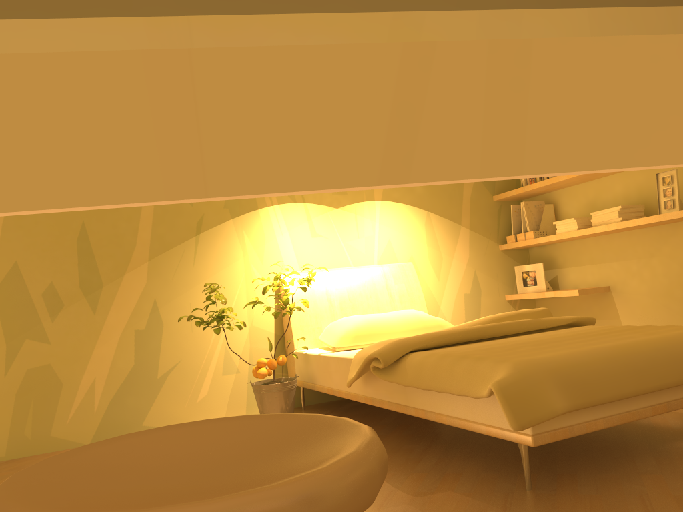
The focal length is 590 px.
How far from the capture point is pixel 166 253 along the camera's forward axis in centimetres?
366

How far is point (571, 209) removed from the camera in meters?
4.41

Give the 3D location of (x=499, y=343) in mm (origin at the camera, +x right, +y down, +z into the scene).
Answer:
(664, 365, 2479)

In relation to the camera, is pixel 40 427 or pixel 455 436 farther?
pixel 40 427

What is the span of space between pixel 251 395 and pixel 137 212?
135 centimetres

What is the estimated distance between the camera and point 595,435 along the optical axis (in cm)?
248

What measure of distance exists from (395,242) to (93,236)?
204 cm

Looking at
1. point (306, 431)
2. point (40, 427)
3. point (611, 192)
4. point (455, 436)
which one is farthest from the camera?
point (611, 192)

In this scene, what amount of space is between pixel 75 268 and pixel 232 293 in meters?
0.94

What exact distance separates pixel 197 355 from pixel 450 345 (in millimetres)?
1724

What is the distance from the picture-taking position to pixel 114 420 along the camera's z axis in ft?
11.3

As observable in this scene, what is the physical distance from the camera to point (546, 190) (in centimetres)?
447

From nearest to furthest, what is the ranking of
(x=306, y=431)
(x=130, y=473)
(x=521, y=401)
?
(x=130, y=473) → (x=306, y=431) → (x=521, y=401)

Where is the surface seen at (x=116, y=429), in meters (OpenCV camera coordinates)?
(-1.31, 1.01, 3.44)

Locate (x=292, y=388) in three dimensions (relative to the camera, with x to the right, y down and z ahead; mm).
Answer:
(-274, 740, 3305)

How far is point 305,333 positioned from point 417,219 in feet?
4.27

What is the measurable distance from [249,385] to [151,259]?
100cm

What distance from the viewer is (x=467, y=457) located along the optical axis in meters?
2.36

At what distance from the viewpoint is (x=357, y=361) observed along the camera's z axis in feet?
9.03

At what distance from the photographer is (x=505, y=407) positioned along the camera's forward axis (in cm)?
175

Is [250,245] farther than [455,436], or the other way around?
[250,245]

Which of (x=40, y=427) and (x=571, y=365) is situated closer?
(x=571, y=365)

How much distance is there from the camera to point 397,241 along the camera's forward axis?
14.3 feet
